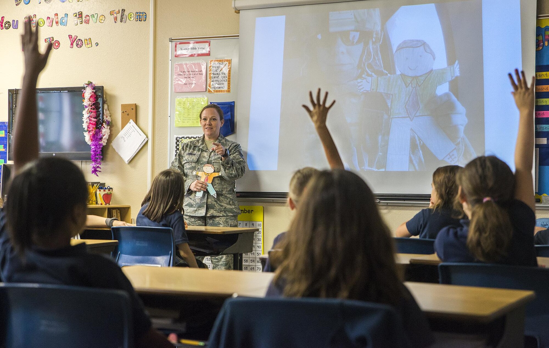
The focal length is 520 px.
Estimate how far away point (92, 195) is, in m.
5.13
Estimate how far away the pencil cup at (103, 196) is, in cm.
511.7
